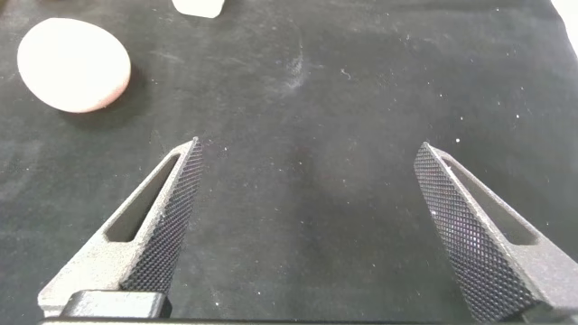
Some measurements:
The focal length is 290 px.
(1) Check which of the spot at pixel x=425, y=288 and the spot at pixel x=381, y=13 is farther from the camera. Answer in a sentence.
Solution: Seen from the camera, of the spot at pixel x=425, y=288 and the spot at pixel x=381, y=13 the further one is the spot at pixel x=381, y=13.
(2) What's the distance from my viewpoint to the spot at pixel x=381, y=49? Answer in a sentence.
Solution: From the viewpoint of this photo, the spot at pixel x=381, y=49 is 36 centimeters away.
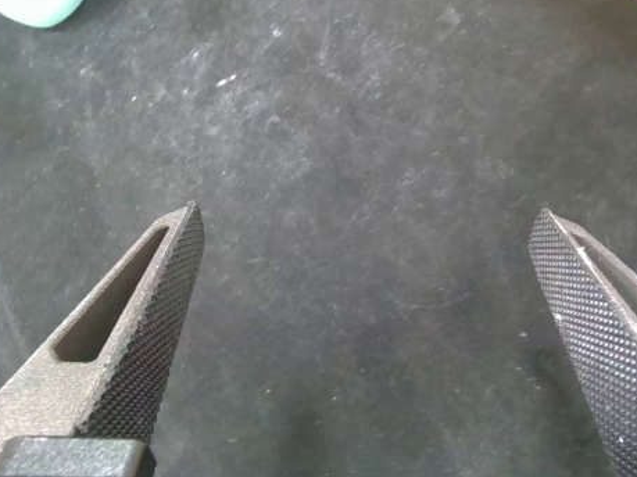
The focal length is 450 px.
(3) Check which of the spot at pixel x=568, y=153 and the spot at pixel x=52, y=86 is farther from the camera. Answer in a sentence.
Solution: Seen from the camera, of the spot at pixel x=568, y=153 and the spot at pixel x=52, y=86 the further one is the spot at pixel x=52, y=86.
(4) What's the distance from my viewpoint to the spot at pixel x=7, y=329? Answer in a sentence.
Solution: From the viewpoint of this photo, the spot at pixel x=7, y=329 is 25 centimeters away.
